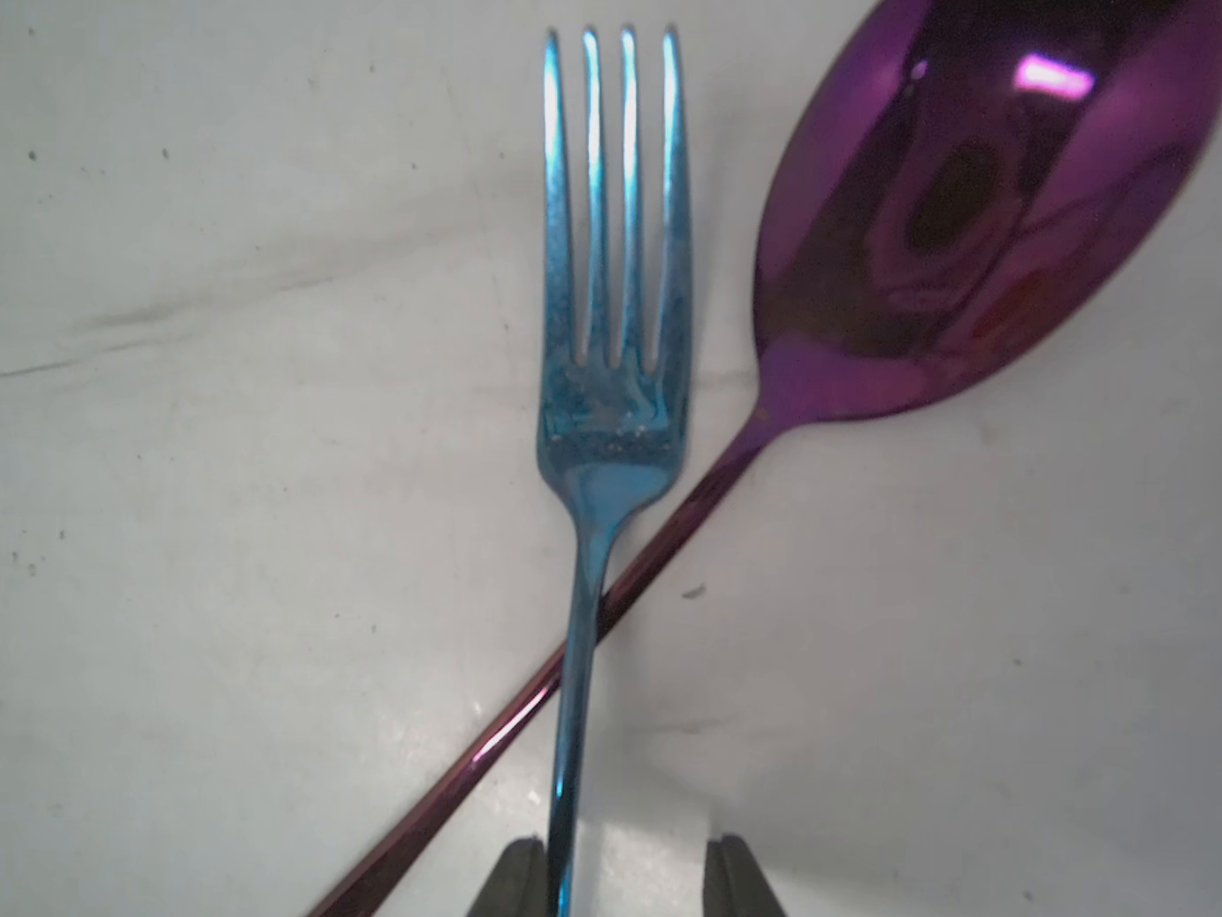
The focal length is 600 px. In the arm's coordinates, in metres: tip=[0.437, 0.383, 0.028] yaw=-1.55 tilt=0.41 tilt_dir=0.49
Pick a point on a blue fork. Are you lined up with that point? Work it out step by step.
Blue fork: at (612, 403)
Where the gripper would land: (649, 834)
Offset right in the picture ≈ -0.004 m
Offset up in the picture ≈ 0.069 m
Picture right, in the arm's axes = (cos(yaw), sin(yaw)) = (cos(-1.55), sin(-1.55)) = (0.021, -1.000)
Picture up, in the arm's axes = (-sin(yaw), cos(yaw)) = (1.000, 0.021)
Move = offset right × picture right + offset up × picture up = -0.004 × (0.021, -1.000) + 0.069 × (1.000, 0.021) = (0.069, 0.005) m
Goal = tip + move = (0.437, 0.383) + (0.069, 0.005) = (0.506, 0.388) m
Length of the move = √(0.069² + 0.005²) = 0.069 m
Lined up (within 0.02 m)? 0.069 ≥ 0.02, so no
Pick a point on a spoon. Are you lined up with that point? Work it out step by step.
Spoon: at (1001, 134)
Where the gripper would land: (649, 834)
Offset right in the picture ≈ 0.042 m
Offset up in the picture ≈ 0.093 m
Picture right, in the arm's axes = (cos(yaw), sin(yaw)) = (cos(-1.55), sin(-1.55)) = (0.021, -1.000)
Picture up, in the arm's axes = (-sin(yaw), cos(yaw)) = (1.000, 0.021)
Move = offset right × picture right + offset up × picture up = 0.042 × (0.021, -1.000) + 0.093 × (1.000, 0.021) = (0.094, -0.040) m
Goal = tip + move = (0.437, 0.383) + (0.094, -0.040) = (0.531, 0.343) m
Length of the move = √(0.094² + (-0.040)²) = 0.102 m
Lined up (within 0.02 m)? 0.102 ≥ 0.02, so no
